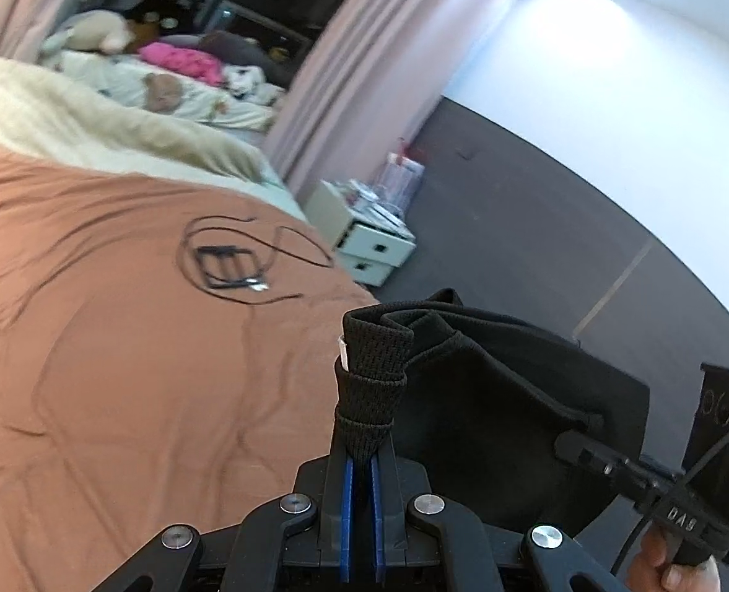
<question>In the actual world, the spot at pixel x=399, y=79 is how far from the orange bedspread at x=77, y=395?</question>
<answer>170.8 centimetres</answer>
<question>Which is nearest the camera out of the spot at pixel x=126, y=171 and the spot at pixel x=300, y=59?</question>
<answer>The spot at pixel x=126, y=171</answer>
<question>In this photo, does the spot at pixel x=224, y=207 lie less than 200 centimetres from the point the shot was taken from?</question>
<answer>Yes</answer>
